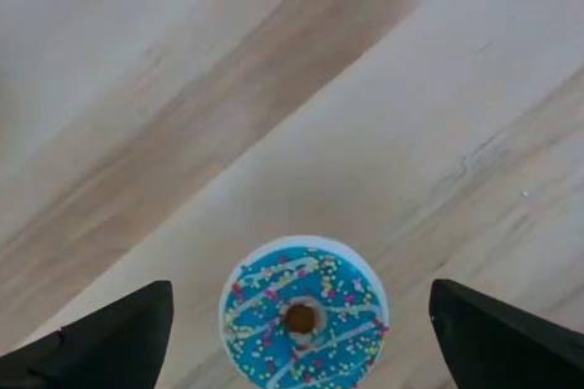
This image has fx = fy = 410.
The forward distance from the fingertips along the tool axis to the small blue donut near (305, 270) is 8 mm.
